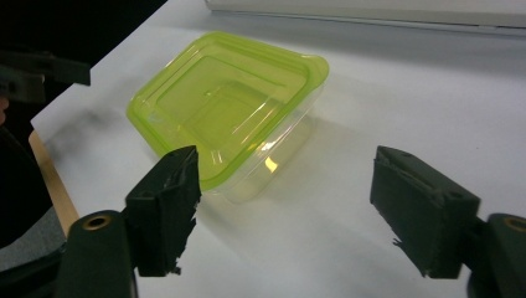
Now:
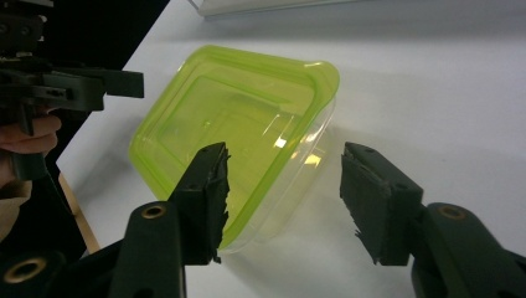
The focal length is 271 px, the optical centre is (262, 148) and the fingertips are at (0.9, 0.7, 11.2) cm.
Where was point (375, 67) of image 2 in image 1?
[356, 75]
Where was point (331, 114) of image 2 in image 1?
[316, 99]
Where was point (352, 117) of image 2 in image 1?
[331, 110]
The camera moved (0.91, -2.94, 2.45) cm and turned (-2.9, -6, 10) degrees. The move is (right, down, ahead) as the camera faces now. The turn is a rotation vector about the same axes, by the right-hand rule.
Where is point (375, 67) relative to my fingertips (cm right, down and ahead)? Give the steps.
Same point in image 1: (356, 75)
Lens distortion: small
With the camera's turn undone = (356, 75) rotated by (2.9, 6, -10) degrees = (374, 38)
Shift in y = 38 − 67 = -29 px
Pixels from centre = 38 − 148 = -110 px
Depth = (focal length × move down − pixels from centre × move ahead) / shift = (271 × (-2.94) − (-110) × 2.45) / (-29) = (-796.74 − (-269.5)) / (-29) = -527.24 / (-29) = 18.2 cm
Right of the camera = (x − centre x) × depth / focal length = (375 − 262) × 18.2 / 271 = 7.6 cm
Down from the camera = (y − centre y) × depth / focal length = (67 − 148) × 18.2 / 271 = -5.4 cm
Offset = (right, down, depth) − fingertips = (7.6, -5.4, 18.2) − (0.9, 0.7, 11.2) = (6.7, -6.1, 7.0) cm
Between the fingers? no
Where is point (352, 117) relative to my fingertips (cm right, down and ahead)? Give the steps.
Same point in image 1: (331, 110)
Lens distortion: small
With the camera's turn undone = (331, 110) rotated by (2.9, 6, -10) degrees = (354, 80)
Shift in y = 80 − 117 = -37 px
Pixels from centre = 80 − 148 = -68 px
Depth = (focal length × move down − pixels from centre × move ahead) / shift = (271 × (-2.94) − (-68) × 2.45) / (-37) = (-796.74 − (-166.6)) / (-37) = -630.14 / (-37) = 17.0 cm
Right of the camera = (x − centre x) × depth / focal length = (352 − 262) × 17.0 / 271 = 5.6 cm
Down from the camera = (y − centre y) × depth / focal length = (117 − 148) × 17.0 / 271 = -1.9 cm
Offset = (right, down, depth) − fingertips = (5.6, -1.9, 17.0) − (0.9, 0.7, 11.2) = (4.7, -2.6, 5.8) cm
Between the fingers? no
